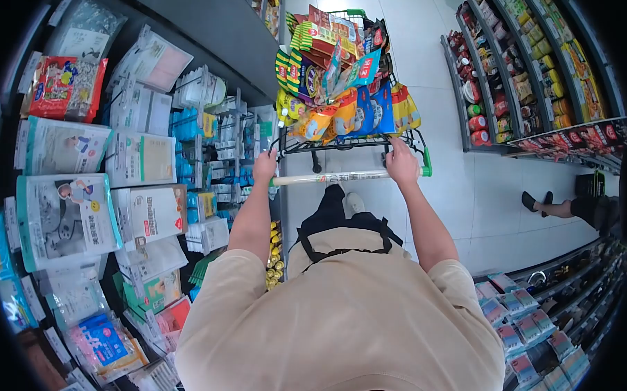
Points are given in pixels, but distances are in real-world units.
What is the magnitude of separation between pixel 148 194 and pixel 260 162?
1.328ft

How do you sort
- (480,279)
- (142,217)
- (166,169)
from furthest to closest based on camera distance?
(480,279) → (166,169) → (142,217)

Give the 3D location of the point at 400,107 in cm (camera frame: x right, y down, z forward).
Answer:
(28.8, -29.1, 62.3)

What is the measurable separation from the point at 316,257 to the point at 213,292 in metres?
0.308

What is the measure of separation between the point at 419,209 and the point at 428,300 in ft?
0.837

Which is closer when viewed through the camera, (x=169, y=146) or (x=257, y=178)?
(x=257, y=178)

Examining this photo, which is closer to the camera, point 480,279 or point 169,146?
point 169,146

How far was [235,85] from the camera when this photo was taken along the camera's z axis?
97.5 cm

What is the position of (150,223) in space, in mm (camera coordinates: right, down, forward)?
(-544, 96, 557)

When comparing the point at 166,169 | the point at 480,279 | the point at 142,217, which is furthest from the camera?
the point at 480,279

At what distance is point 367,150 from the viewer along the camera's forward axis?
1.492m

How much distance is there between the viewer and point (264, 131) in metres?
1.441

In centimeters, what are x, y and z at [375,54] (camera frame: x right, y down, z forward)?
(20.7, -46.4, 57.0)

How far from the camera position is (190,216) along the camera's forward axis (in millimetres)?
829

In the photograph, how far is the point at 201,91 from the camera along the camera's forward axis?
31.11 inches

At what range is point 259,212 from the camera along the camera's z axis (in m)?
0.481

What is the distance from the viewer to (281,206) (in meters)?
1.504

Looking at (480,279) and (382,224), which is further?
(480,279)

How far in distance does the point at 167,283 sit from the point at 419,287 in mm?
866

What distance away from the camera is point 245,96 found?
1172mm

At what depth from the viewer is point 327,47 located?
0.657 meters

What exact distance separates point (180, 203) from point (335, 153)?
3.572ft

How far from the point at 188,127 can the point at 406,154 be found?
87.3 centimetres
